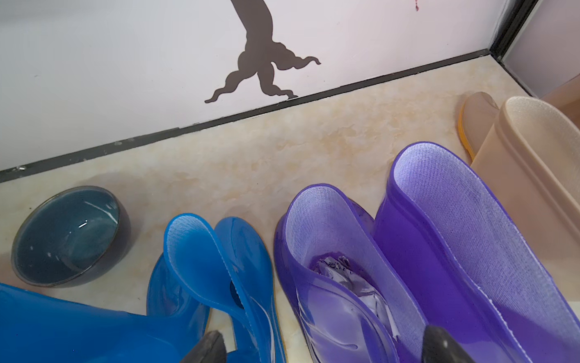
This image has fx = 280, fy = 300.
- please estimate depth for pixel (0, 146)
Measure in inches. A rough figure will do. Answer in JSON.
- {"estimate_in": 22}
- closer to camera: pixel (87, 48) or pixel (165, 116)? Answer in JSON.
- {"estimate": "pixel (87, 48)"}
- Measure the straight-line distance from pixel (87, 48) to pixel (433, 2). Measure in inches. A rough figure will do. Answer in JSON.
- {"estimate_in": 26}
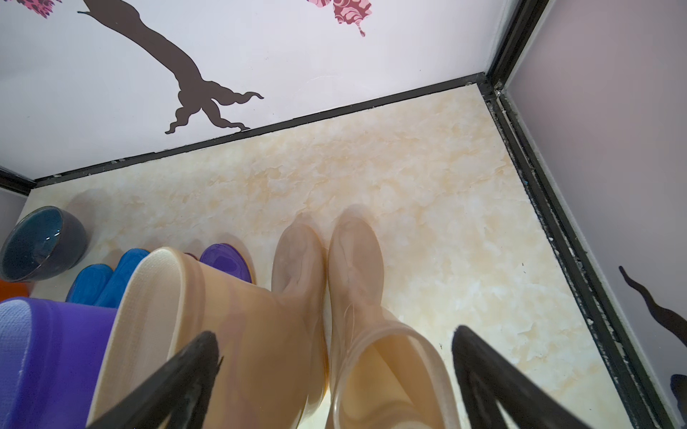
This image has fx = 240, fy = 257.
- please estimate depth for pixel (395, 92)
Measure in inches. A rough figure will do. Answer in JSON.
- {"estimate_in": 21}
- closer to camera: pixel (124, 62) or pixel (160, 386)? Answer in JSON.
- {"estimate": "pixel (160, 386)"}
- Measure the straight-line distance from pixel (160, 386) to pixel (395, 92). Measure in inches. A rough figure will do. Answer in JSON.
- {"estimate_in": 23}
